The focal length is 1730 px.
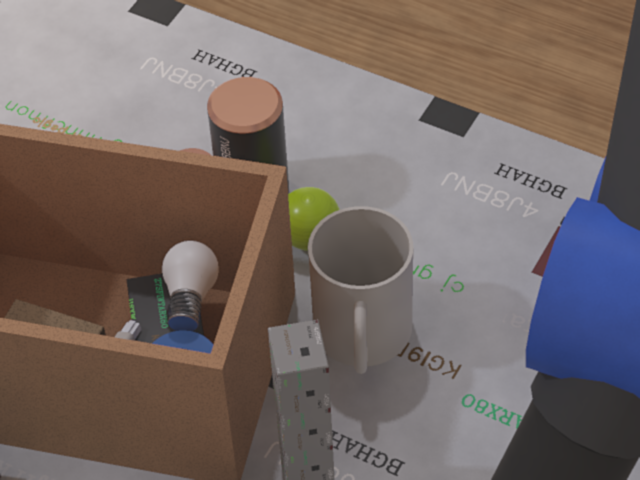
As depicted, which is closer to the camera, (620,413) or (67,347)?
(620,413)

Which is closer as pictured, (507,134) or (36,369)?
(36,369)

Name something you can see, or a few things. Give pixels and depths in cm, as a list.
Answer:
- bulb (188, 282): 140.1 cm
- mug (362, 260): 149.3 cm

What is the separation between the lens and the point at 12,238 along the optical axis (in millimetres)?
1535

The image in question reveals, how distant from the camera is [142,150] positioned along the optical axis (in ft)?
4.614

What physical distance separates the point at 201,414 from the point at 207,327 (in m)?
0.183

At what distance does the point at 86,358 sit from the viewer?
1.301 meters

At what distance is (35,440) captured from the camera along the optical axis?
1.418 metres

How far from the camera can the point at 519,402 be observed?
144.5cm

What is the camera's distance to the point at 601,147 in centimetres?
266.0

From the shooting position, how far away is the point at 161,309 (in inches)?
57.09

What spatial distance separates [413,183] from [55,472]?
0.427 m

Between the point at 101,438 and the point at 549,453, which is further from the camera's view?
the point at 101,438

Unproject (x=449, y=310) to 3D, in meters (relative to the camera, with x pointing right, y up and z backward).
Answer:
(0.113, -0.061, -1.506)

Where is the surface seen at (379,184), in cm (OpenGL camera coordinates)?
(5.5, 5.1, -159.8)

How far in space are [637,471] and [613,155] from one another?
546 millimetres

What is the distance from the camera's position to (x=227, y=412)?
4.317 ft

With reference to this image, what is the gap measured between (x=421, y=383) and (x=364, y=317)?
4.12 inches
